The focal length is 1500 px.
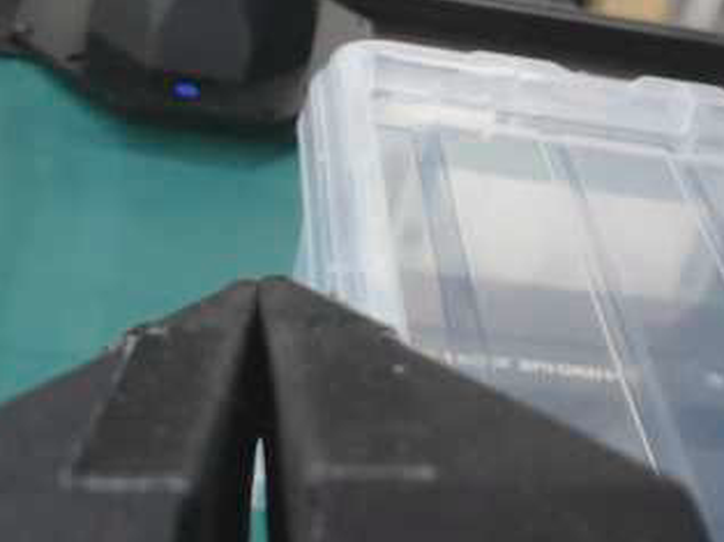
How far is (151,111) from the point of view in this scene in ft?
2.493

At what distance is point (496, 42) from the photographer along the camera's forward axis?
995 millimetres

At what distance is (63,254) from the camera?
660 mm

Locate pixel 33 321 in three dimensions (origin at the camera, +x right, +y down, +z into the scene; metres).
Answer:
(-0.136, 0.021, 0.615)

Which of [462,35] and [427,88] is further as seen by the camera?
[462,35]

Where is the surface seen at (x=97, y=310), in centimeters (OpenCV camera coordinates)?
(-11.2, 1.7, 63.0)

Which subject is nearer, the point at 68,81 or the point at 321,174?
the point at 321,174

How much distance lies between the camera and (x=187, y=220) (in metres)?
0.706

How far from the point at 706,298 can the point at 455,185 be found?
0.331 ft

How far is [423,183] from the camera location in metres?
0.506

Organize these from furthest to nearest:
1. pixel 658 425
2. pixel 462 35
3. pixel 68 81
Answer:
pixel 462 35 → pixel 68 81 → pixel 658 425

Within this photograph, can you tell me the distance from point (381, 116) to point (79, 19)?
383mm

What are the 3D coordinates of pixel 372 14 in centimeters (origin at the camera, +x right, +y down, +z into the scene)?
(0.7, -16.7, 97.6)

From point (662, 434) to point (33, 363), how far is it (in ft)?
0.871

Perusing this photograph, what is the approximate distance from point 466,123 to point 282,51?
31.5 centimetres

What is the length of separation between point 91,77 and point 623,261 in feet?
1.142

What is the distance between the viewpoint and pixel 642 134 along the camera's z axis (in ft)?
1.666

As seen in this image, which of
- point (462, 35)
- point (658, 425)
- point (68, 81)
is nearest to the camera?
point (658, 425)

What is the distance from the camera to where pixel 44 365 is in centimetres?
59.0

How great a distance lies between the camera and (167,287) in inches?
25.80

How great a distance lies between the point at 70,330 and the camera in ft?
2.012

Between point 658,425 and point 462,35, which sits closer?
point 658,425

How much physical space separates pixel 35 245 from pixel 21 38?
0.609 ft
